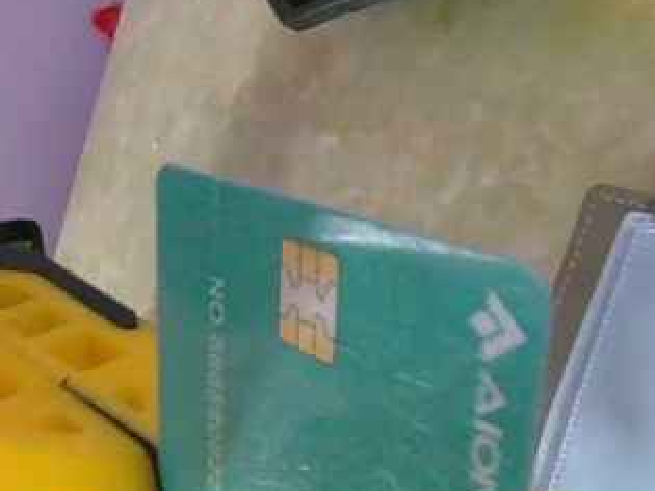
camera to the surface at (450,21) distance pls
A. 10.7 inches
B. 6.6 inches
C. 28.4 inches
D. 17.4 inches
A
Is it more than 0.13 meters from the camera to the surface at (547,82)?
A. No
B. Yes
B
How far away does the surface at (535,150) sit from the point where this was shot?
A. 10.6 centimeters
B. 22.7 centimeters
B
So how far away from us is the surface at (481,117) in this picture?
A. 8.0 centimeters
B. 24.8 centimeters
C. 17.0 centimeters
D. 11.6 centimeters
B
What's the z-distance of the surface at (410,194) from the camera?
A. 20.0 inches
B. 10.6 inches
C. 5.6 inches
B
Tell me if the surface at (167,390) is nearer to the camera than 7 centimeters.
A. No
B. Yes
A
